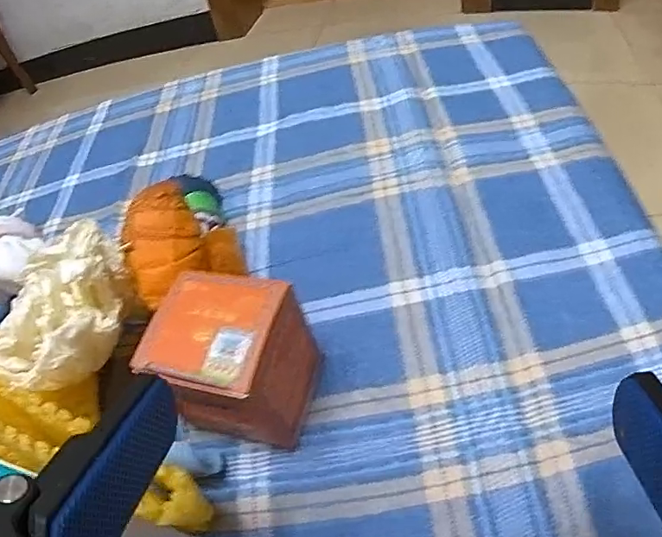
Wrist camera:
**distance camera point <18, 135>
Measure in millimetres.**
roughly 435mm

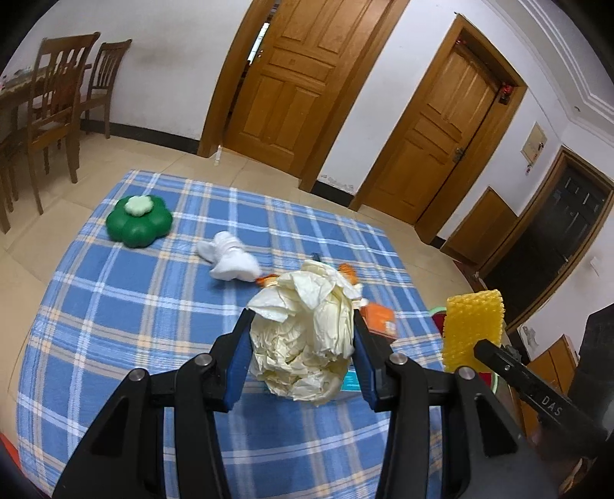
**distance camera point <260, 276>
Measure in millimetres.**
roughly 294mm

